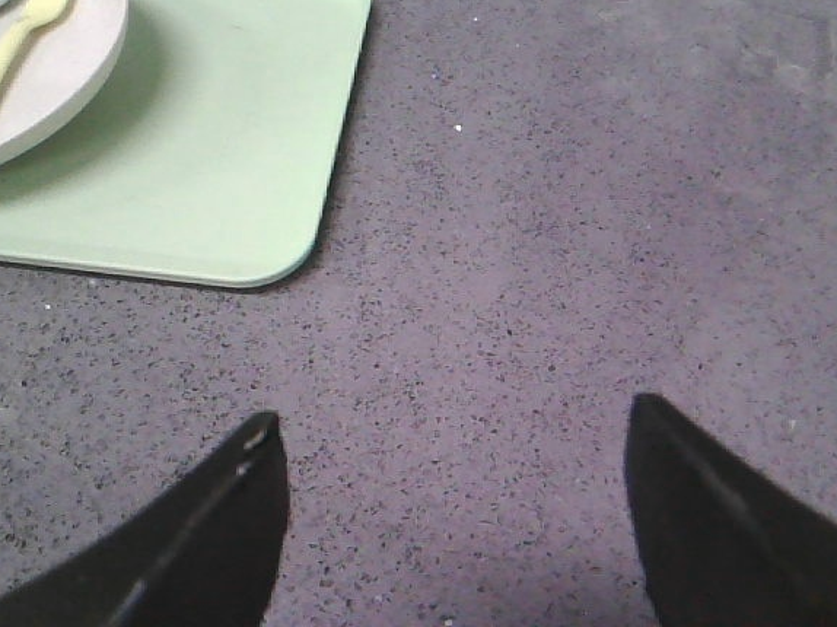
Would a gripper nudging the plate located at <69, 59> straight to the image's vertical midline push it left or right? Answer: right
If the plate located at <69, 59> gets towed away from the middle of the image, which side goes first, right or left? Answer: left
